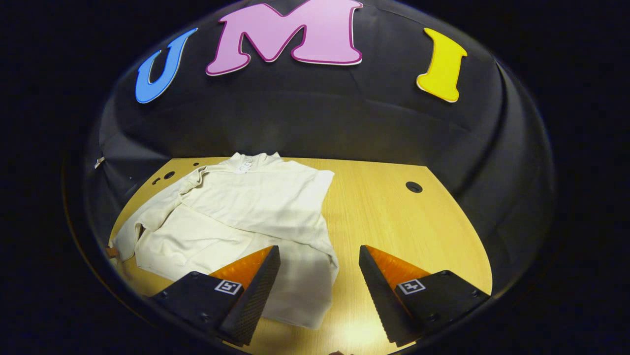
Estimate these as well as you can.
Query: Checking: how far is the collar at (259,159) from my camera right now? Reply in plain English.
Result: The range from the camera to the collar at (259,159) is 0.490 m.
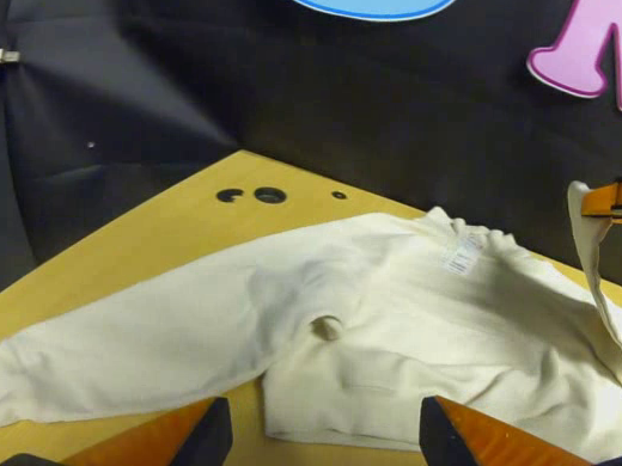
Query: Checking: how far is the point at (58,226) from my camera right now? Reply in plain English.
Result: The range from the camera to the point at (58,226) is 0.692 m.
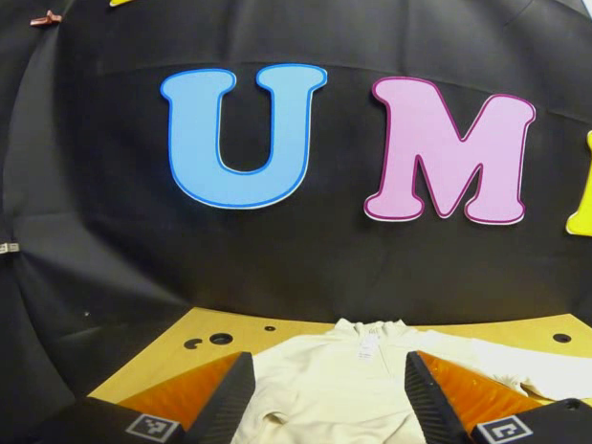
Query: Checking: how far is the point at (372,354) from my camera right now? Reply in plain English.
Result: The range from the camera to the point at (372,354) is 0.589 m.
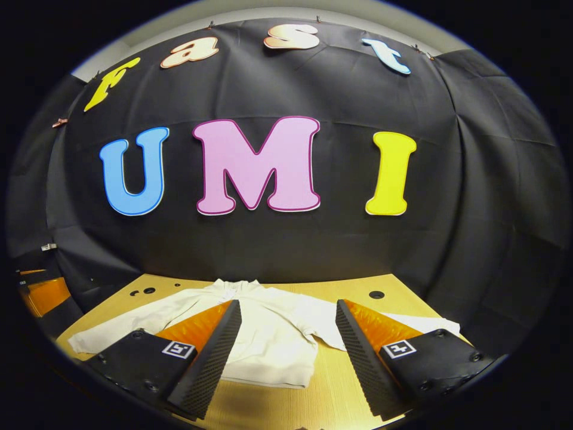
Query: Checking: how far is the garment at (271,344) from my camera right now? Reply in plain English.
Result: The range from the camera to the garment at (271,344) is 0.321 m.
